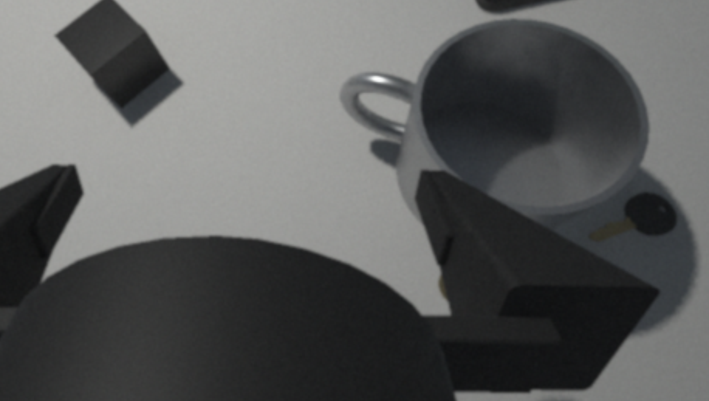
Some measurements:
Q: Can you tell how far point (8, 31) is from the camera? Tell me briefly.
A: It's 0.303 m away.
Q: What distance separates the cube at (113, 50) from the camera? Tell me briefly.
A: Estimated at 0.251 m.
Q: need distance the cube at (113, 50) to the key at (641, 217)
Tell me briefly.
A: About 0.304 m, straight-line.
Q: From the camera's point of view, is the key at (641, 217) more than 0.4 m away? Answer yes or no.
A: no
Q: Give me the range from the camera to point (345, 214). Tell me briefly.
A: I'd say 0.272 m.
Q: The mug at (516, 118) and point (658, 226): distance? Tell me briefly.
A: ~0.086 m
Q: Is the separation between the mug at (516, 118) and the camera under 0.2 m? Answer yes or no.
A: no
